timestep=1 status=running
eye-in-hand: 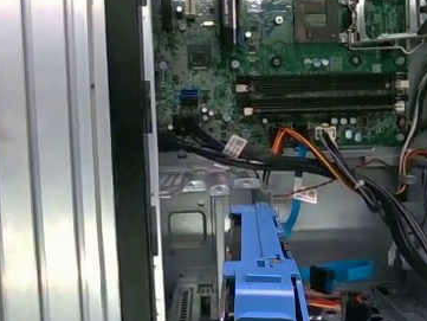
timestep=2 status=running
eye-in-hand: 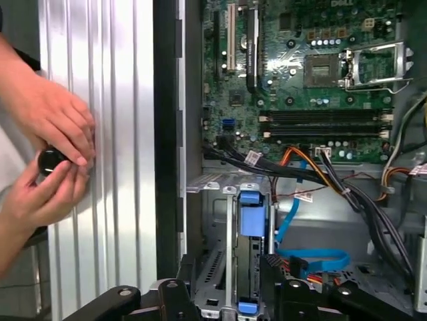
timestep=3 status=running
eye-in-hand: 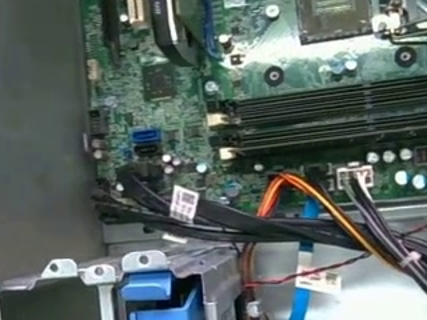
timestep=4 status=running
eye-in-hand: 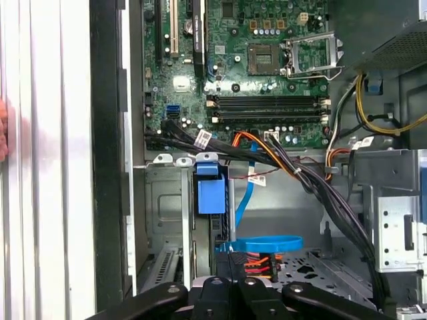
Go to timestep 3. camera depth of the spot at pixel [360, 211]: 26.6 cm
